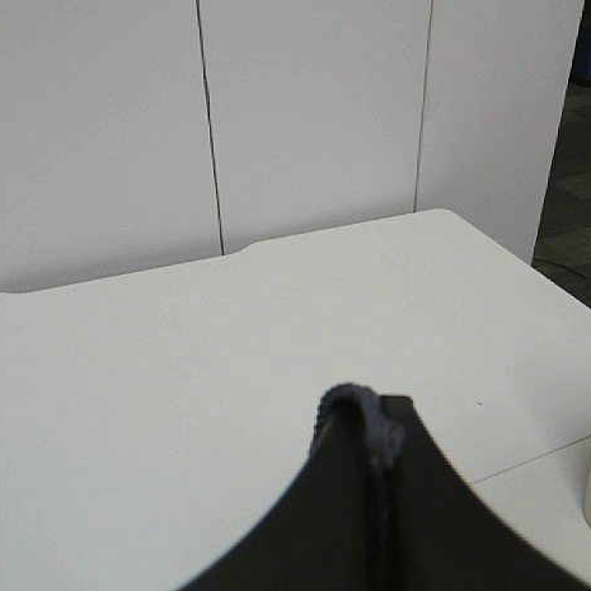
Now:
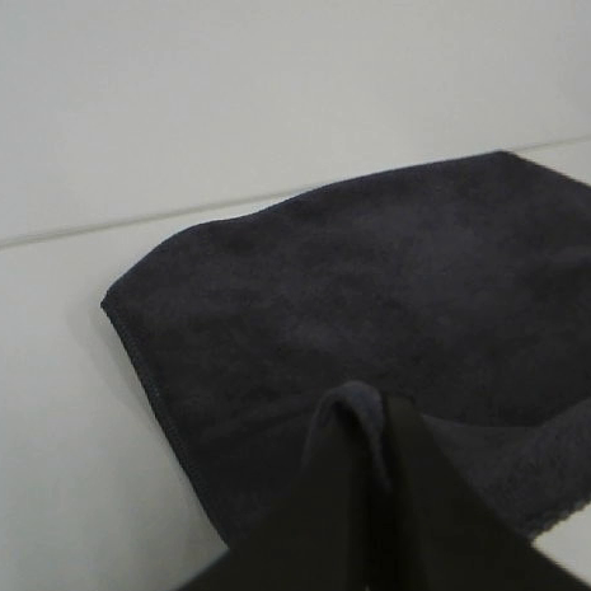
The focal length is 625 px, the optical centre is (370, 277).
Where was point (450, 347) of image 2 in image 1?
out of view
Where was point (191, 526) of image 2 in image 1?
out of view
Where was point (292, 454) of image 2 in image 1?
out of view
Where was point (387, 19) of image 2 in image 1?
[306, 408]
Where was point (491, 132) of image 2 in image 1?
hidden
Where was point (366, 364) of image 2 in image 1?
out of view
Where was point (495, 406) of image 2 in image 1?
out of view
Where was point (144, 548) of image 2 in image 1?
out of view
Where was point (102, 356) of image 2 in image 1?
out of view
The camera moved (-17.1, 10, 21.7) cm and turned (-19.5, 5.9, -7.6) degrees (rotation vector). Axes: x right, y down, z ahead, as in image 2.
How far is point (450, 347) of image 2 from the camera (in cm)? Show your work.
Same point in image 1: out of view, so can't triangulate
Estimated depth ≈ 31.8 cm
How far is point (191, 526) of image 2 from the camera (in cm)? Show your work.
Same point in image 1: out of view, so can't triangulate
Estimated depth ≈ 24.4 cm
